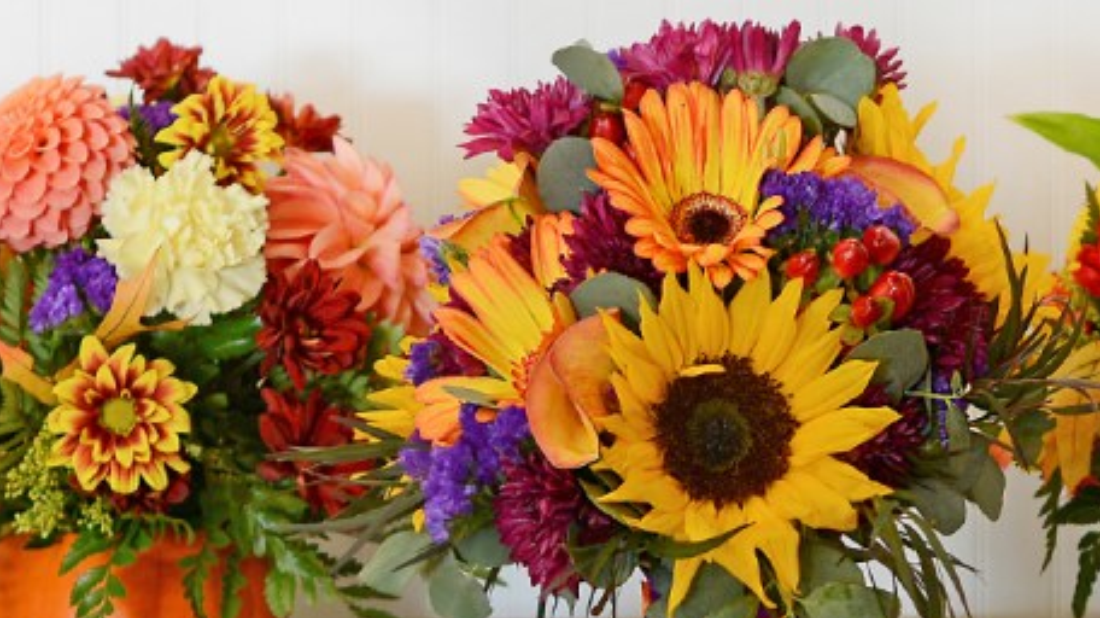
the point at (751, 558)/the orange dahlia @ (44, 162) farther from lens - The orange dahlia @ (44, 162)
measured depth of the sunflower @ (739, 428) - 104 centimetres
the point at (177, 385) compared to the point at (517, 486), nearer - The point at (517, 486)
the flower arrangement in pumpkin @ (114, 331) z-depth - 132 centimetres
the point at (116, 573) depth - 133 centimetres
